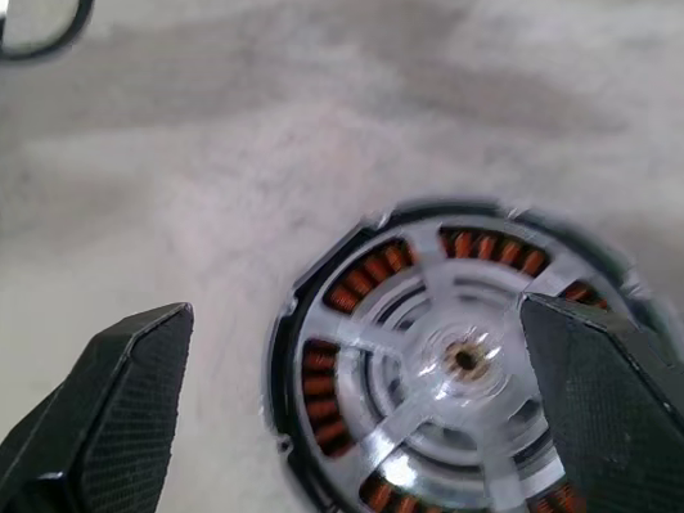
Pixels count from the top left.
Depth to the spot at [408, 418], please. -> 0.119m
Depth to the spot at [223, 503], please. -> 0.130m
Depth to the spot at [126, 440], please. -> 0.066m
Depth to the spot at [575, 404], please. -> 0.083m
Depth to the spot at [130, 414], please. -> 0.068m
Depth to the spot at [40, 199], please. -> 0.195m
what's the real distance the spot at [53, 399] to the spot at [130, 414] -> 0.010m
